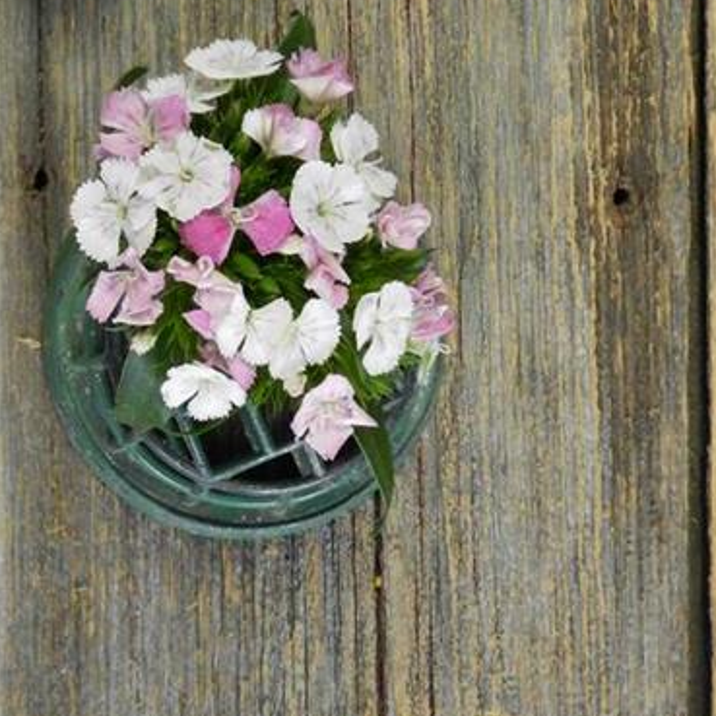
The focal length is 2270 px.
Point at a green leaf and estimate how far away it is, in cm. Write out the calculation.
Position in the image: (140, 394)
Edge pixels: (132, 352), (142, 431)
Apparent size = √((142 − 132)² + (431 − 352)²) = 80 px
Physical size ≈ 1.9 cm
Depth = focal length × physical size / apparent size = 2270 × 1.9 / 80 = 53.9 cm
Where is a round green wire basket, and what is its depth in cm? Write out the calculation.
Position in the image: (195, 456)
Edge pixels: (47, 371), (369, 499)
Apparent size = √((369 − 47)² + (499 − 371)²) = 347 px
Physical size ≈ 8.8 cm
Depth = focal length × physical size / apparent size = 2270 × 8.8 / 347 = 57.6 cm
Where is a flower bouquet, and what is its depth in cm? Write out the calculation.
Position in the image: (247, 280)
Edge pixels: (212, 43), (282, 509)
Apparent size = √((282 − 212)² + (509 − 43)²) = 471 px
Physical size ≈ 10.7 cm
Depth = focal length × physical size / apparent size = 2270 × 10.7 / 471 = 51.6 cm
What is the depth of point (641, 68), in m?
0.611
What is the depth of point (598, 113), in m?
0.610
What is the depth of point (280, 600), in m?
0.607
